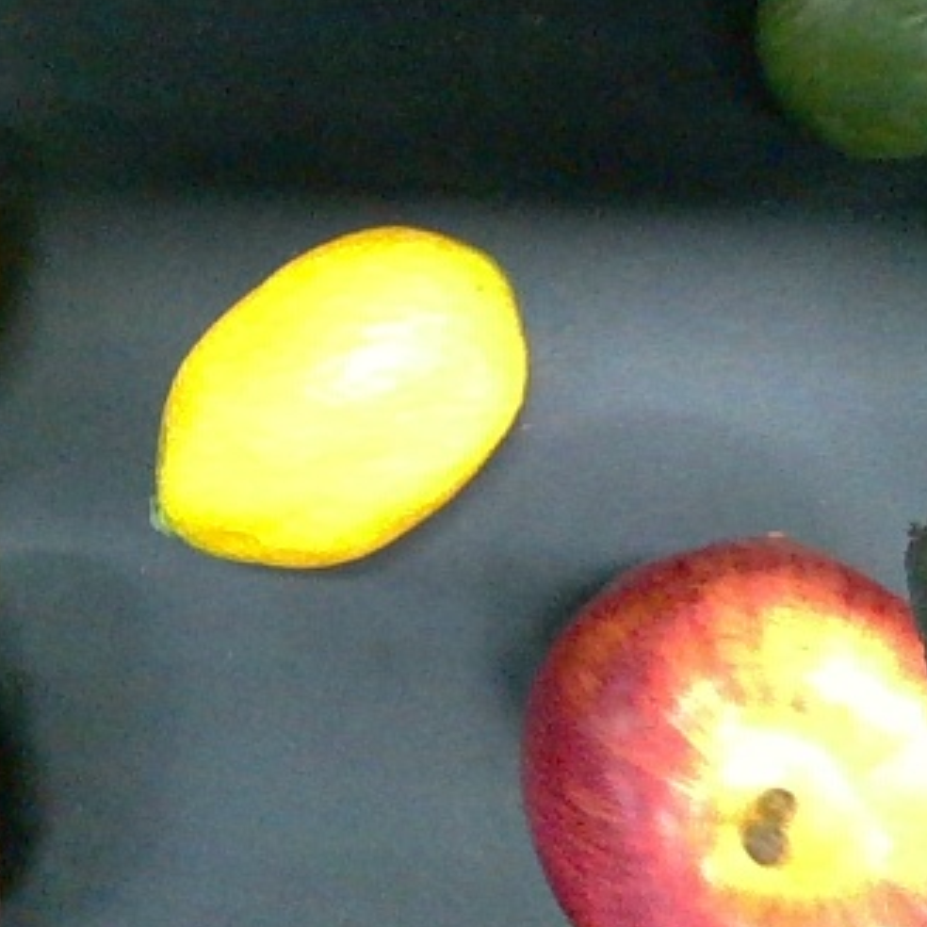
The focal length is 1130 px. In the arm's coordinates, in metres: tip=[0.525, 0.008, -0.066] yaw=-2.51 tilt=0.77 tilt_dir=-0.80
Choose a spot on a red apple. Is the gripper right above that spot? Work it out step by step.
Red apple: at (770, 756)
Spot straight below the gripper: (469, 564)
Offset right in the picture ≈ 0.047 m
Offset up in the picture ≈ -0.028 m
Picture right, in the arm's axes = (cos(yaw), sin(yaw)) = (cos(-2.51), sin(-2.51)) = (-0.807, -0.590)
Picture up, in the arm's axes = (-sin(yaw), cos(yaw)) = (0.590, -0.807)
Move = offset right × picture right + offset up × picture up = 0.047 × (-0.807, -0.590) + (-0.028) × (0.590, -0.807) = (-0.054, -0.005) m
Target = tip + move = (0.525, 0.008) + (-0.054, -0.005) = (0.471, 0.003) m
Distance to move = √((-0.054)² + (-0.005)²) = 0.054 m
Lined up (within 0.02 m)? 0.054 ≥ 0.02, so no
